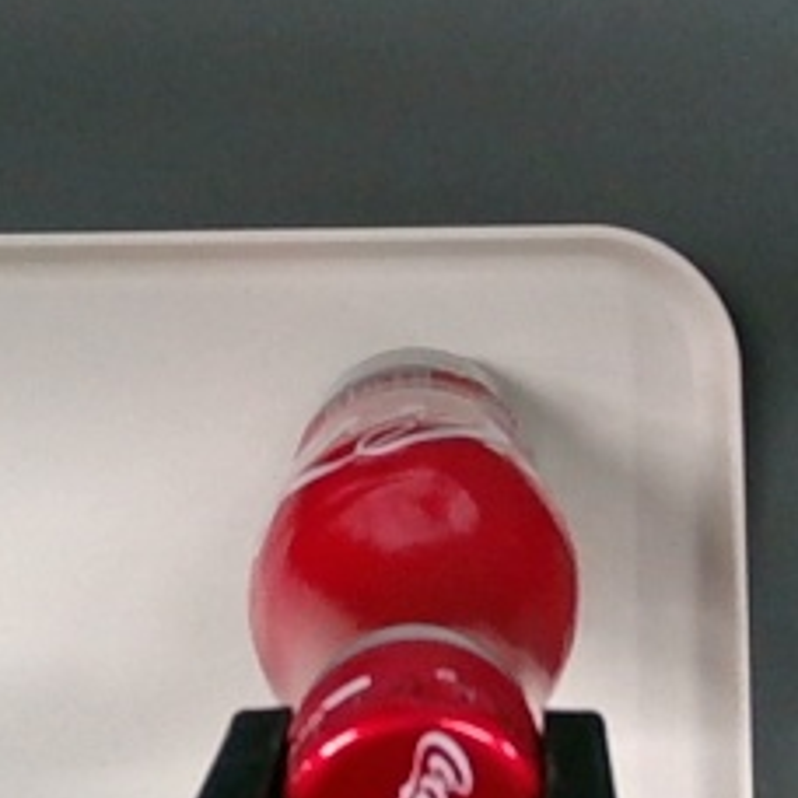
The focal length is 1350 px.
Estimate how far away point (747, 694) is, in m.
0.314
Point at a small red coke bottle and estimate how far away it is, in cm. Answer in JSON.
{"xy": [418, 568], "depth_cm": 17.4}
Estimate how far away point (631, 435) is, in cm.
32.1
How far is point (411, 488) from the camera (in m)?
0.184
